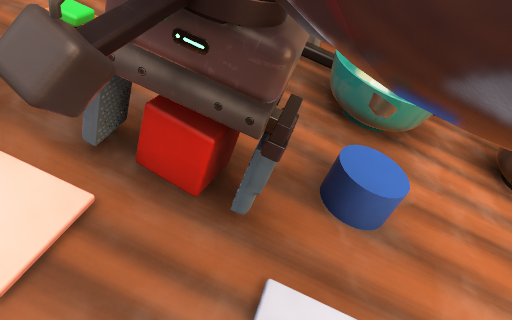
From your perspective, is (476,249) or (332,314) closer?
(332,314)

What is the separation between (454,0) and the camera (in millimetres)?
40

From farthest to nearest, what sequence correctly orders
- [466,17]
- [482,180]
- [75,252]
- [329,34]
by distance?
[482,180], [75,252], [329,34], [466,17]

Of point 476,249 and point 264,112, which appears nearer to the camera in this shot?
point 264,112

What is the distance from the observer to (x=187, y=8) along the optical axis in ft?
0.577

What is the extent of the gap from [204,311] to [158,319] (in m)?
0.024

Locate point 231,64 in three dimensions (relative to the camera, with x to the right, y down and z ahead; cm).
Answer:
(-1.2, -4.5, 18.6)

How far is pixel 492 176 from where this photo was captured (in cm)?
42.0

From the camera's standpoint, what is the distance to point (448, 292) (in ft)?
0.887

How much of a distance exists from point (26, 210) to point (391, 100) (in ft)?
0.956

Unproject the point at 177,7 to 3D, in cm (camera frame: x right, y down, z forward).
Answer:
(-3.1, -6.1, 15.9)

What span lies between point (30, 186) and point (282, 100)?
0.804ft

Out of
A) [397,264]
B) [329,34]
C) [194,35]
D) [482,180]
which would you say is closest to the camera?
[329,34]

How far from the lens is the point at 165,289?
20.6cm

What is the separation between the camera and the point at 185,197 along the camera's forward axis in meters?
0.258

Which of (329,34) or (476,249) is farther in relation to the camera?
(476,249)

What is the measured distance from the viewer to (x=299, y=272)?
24.2 cm

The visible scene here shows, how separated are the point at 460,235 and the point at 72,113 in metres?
0.308

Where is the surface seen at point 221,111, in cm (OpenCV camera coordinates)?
(-1.8, -2.5, 20.3)

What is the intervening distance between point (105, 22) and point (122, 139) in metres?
0.152

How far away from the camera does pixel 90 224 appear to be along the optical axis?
0.723 feet

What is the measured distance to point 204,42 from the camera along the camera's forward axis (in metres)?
0.183

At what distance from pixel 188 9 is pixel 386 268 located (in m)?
0.206
